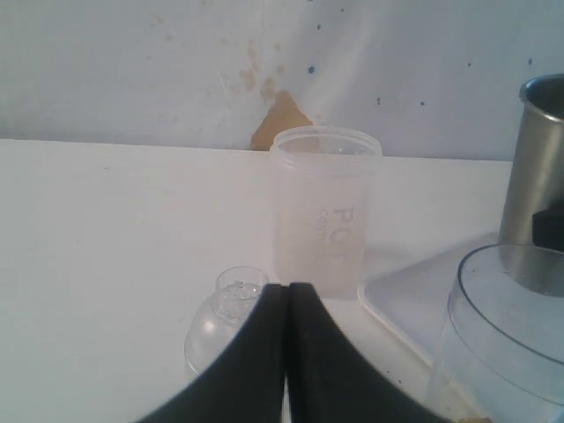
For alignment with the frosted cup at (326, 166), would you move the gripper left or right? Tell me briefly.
It's right for the frosted cup at (326, 166).
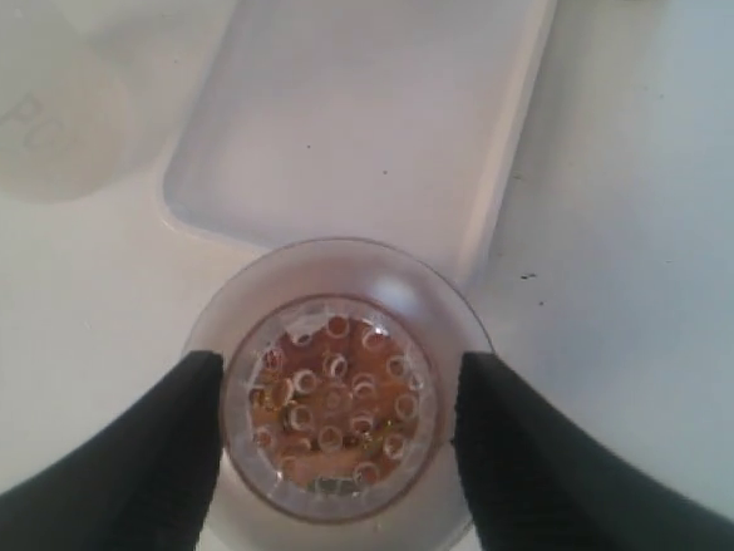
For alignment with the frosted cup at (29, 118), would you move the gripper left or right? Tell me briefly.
It's left for the frosted cup at (29, 118).
